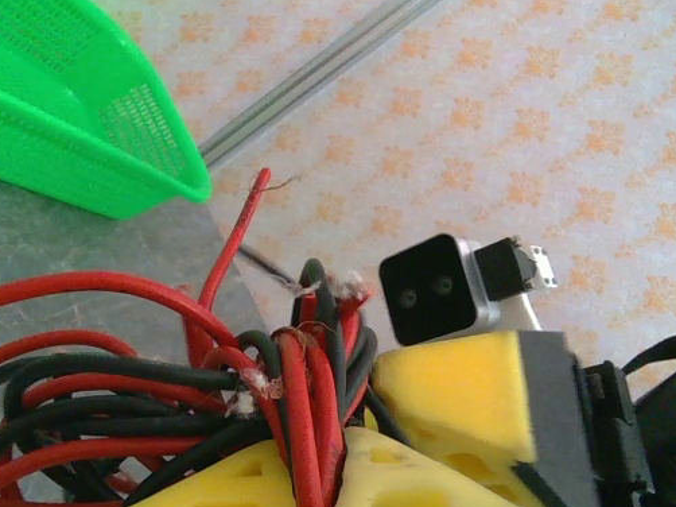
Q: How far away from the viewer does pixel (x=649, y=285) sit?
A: 68.0 cm
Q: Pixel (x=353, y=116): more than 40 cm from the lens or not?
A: yep
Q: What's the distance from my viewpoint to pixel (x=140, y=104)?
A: 62.1 cm
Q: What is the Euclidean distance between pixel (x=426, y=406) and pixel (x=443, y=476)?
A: 4.8 cm
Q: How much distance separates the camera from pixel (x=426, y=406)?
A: 12.2 cm
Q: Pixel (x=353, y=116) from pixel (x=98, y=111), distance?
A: 38.2 cm
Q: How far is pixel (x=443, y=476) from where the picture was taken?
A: 7.4 cm
